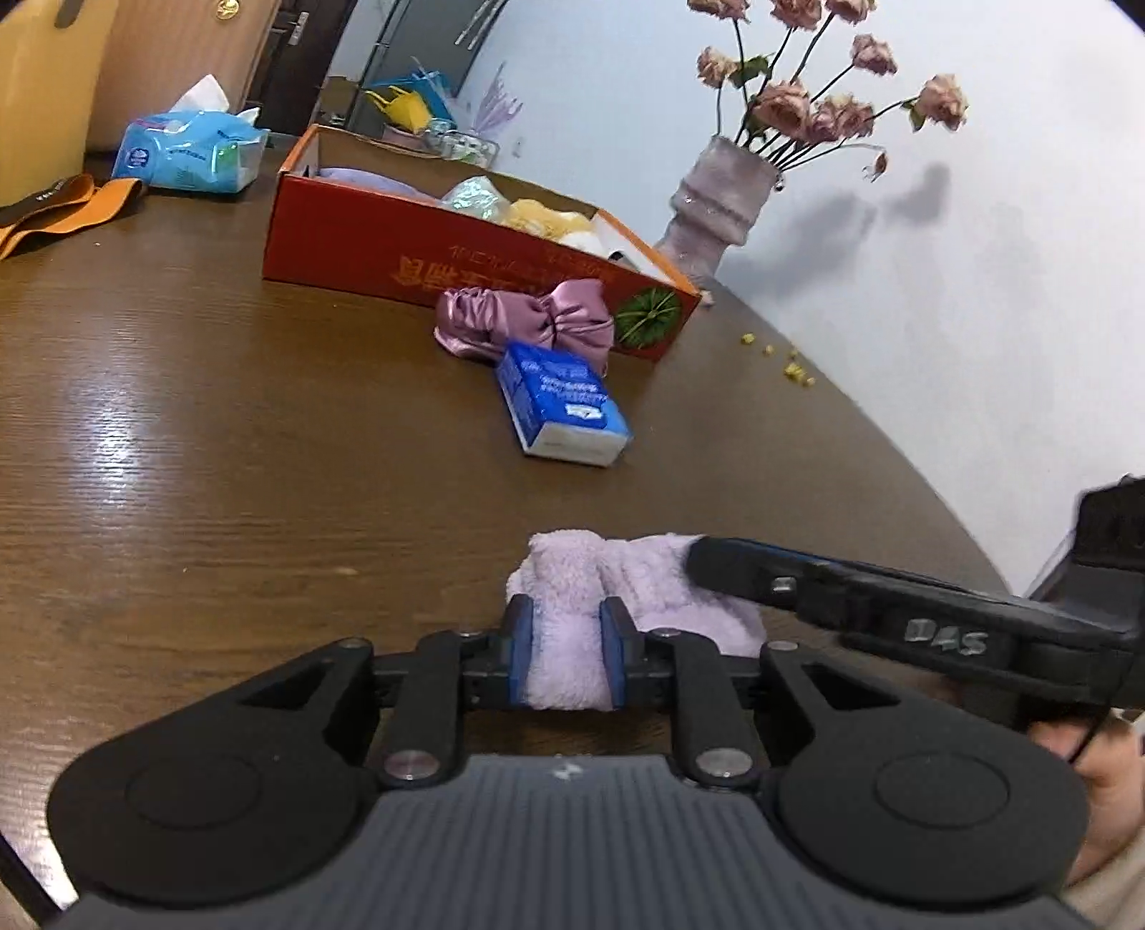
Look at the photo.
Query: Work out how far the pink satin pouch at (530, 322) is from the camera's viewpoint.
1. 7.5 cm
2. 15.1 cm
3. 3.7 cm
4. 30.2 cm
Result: 4
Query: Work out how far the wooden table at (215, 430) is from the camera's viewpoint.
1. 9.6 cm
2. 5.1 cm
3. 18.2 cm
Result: 3
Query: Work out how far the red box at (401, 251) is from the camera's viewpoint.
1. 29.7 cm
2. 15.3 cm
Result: 1
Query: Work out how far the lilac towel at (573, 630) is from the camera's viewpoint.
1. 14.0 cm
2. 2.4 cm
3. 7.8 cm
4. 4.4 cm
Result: 1
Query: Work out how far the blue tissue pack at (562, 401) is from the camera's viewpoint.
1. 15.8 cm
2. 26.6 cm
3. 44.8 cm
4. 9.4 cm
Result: 2
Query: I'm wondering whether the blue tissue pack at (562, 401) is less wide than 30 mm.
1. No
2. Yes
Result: 1
